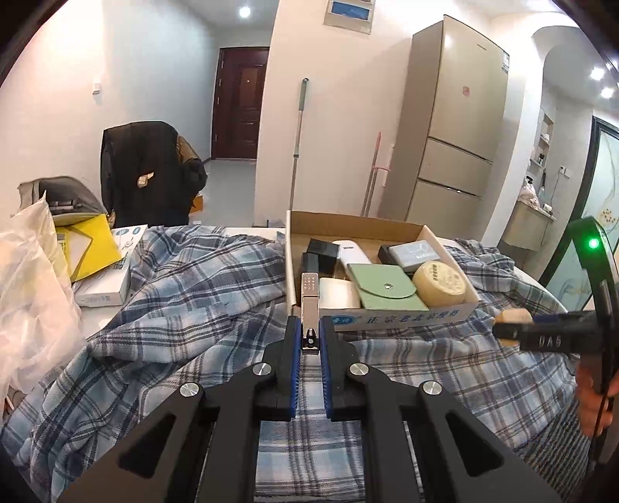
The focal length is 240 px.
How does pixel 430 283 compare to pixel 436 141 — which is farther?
pixel 436 141

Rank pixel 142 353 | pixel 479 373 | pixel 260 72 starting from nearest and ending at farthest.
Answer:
1. pixel 142 353
2. pixel 479 373
3. pixel 260 72

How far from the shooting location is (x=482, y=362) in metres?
0.21

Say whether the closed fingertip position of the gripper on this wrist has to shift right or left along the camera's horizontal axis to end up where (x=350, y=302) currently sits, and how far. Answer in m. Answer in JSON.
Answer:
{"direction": "right", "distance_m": 0.042}

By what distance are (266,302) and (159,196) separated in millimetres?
1182

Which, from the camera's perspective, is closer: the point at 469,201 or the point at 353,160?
the point at 469,201

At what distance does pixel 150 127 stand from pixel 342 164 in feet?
4.15

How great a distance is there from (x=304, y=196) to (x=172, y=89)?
220.1cm

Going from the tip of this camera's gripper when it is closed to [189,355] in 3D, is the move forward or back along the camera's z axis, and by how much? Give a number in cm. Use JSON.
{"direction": "forward", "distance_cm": 3.9}

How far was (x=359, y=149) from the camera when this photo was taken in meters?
1.50

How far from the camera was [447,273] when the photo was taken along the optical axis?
0.27 m

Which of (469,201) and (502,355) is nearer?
(502,355)

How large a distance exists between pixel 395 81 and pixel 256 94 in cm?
292.1

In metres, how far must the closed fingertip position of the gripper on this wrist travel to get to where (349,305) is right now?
0.11

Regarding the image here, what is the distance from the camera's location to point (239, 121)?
345.5cm

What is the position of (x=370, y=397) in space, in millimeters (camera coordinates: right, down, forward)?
(18, 41, 61)

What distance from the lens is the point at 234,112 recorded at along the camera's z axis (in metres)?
3.36

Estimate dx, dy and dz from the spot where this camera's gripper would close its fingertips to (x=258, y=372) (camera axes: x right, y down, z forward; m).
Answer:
(-0.017, 0.003, -0.057)

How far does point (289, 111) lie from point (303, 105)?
10.4 centimetres

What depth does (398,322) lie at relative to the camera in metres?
0.24

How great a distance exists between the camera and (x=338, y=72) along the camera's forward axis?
119.1cm

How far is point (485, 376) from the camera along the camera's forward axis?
0.19m

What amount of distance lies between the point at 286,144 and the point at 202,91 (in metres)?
2.63

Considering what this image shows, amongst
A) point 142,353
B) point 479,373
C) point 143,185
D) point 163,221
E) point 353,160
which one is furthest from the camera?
point 353,160

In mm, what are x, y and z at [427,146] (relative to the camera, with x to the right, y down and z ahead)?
(634, -615, 1052)

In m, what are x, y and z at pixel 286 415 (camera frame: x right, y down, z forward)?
(-0.007, 0.048, 0.063)

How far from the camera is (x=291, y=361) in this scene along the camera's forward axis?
0.08 metres
